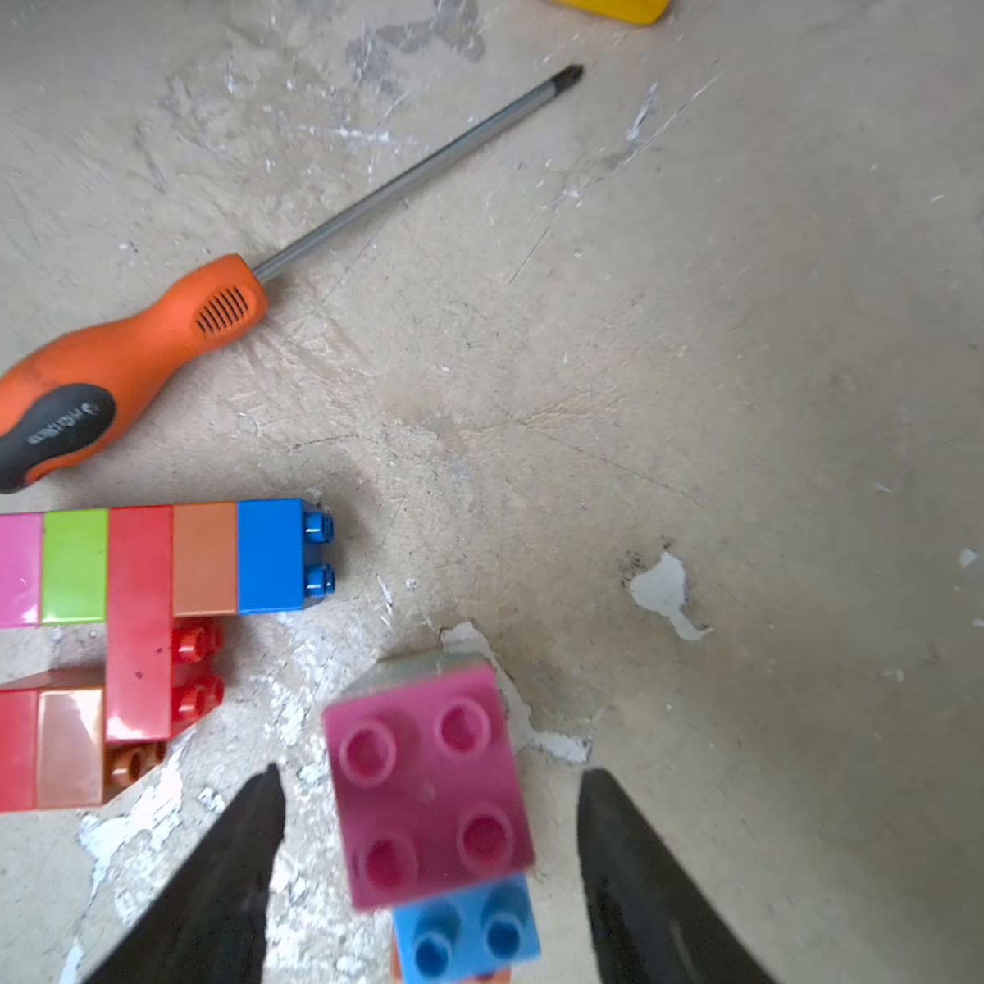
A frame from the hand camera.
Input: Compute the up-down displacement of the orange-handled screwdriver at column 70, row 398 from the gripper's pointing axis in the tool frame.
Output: 0.036 meters up
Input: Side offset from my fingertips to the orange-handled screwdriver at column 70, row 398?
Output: 0.111 meters to the left
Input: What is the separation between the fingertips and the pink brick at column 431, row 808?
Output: Approximately 0.005 meters
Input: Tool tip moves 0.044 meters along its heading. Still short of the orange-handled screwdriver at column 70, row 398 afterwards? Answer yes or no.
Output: Yes
